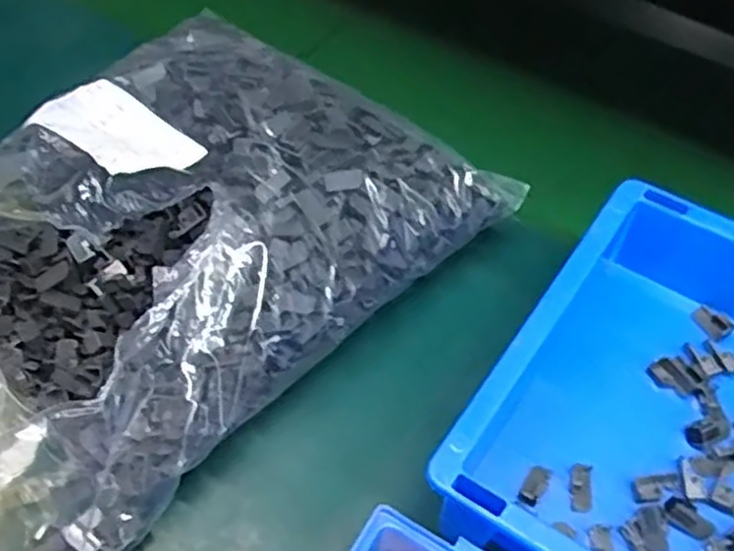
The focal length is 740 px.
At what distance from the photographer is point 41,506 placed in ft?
1.183

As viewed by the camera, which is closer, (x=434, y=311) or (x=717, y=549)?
(x=717, y=549)

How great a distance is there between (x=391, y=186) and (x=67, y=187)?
0.172m

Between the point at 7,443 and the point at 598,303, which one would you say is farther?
the point at 598,303

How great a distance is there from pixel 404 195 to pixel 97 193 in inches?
6.59

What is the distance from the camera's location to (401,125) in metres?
0.447

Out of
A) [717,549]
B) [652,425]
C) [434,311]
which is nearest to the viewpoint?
[717,549]

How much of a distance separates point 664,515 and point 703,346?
0.101 meters

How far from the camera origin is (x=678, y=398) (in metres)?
0.402

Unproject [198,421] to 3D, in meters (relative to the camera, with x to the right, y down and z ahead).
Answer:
(-0.083, 0.072, 0.358)

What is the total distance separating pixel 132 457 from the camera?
34.7cm

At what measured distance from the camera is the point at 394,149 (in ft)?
1.423

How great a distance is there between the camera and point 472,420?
33.5 centimetres

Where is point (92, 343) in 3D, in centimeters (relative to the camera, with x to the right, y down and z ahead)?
(-14.7, 3.6, 38.7)

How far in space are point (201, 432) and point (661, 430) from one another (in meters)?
0.234

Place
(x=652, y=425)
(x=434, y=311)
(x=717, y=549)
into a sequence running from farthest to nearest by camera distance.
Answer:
(x=434, y=311) > (x=652, y=425) > (x=717, y=549)

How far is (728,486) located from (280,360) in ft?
0.743

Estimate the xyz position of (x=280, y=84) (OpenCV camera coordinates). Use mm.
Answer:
(-51, -109, 431)

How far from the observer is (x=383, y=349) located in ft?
1.411

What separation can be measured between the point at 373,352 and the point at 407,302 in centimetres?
4.1

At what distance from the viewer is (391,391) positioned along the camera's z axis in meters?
0.417

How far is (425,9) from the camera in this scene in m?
0.655

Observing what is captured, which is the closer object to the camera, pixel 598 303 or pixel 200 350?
pixel 200 350
